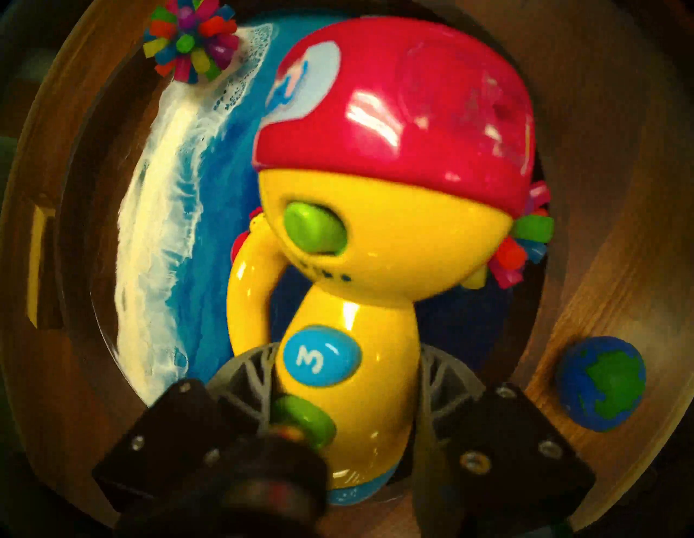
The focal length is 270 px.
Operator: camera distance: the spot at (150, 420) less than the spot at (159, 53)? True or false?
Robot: True
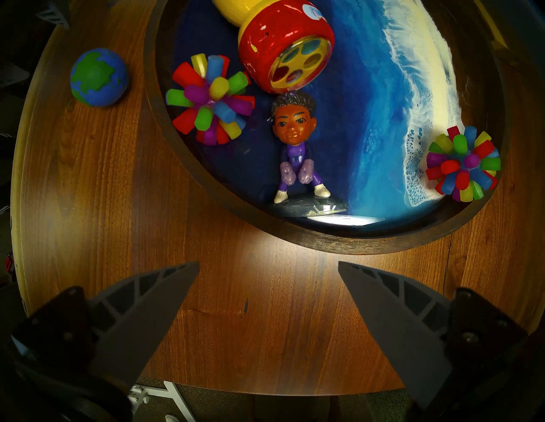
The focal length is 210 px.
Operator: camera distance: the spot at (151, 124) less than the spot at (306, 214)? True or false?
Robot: False
